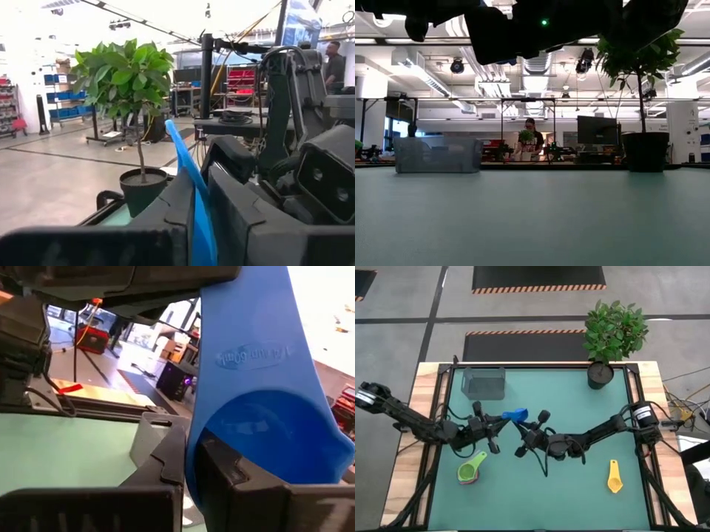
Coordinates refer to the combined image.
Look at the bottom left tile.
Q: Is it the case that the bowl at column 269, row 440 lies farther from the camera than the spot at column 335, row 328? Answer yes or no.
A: no
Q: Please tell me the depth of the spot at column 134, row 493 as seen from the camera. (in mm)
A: 35 mm
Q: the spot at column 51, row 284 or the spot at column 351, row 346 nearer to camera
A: the spot at column 51, row 284
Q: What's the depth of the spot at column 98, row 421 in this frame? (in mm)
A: 486 mm
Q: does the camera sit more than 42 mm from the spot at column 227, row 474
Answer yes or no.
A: yes
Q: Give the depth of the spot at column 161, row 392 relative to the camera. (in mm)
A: 3407 mm
